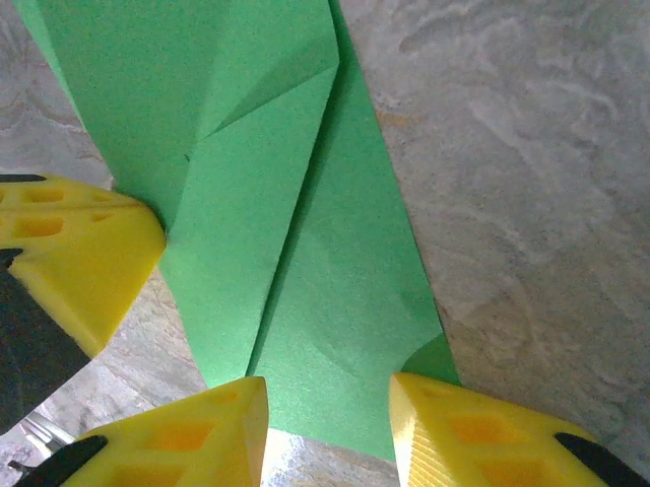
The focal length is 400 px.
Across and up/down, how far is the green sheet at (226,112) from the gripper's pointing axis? 2.3 centimetres left, then 6.1 centimetres up.
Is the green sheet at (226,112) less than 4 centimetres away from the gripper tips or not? No.
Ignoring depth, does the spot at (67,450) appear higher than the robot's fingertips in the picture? No.
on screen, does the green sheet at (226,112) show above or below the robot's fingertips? Above.
